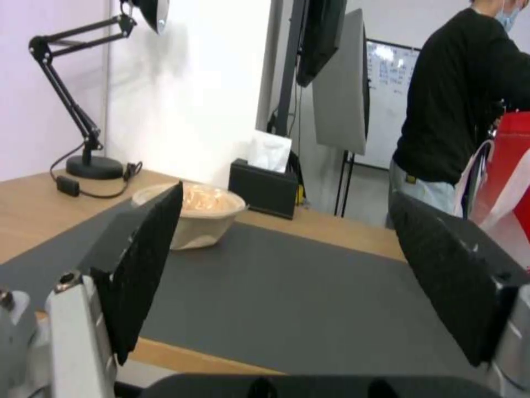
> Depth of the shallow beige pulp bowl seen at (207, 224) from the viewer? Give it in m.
approximately 0.469 m
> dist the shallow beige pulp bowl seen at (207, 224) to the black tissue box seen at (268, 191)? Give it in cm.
approximately 32.2 cm
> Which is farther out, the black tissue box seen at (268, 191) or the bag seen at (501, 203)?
the black tissue box
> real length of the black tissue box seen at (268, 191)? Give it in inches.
approximately 7.6 in
